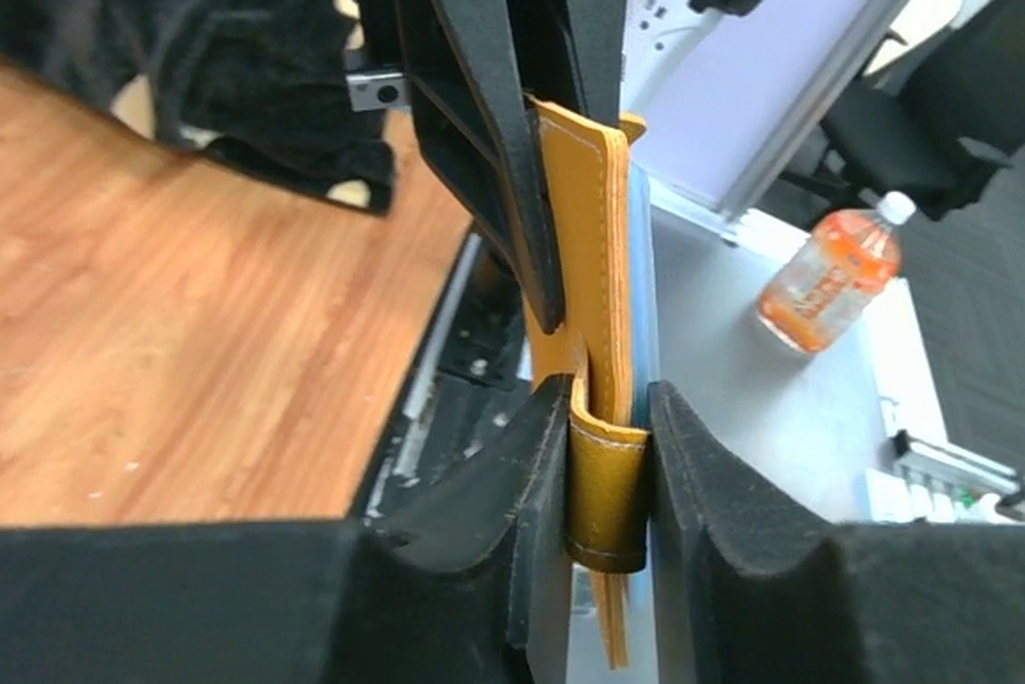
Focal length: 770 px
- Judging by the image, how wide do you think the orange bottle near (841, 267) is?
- about 9.0 cm
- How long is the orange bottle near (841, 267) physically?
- about 20.4 cm
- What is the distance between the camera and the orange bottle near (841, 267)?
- about 79.0 cm
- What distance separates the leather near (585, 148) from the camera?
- about 13.3 cm
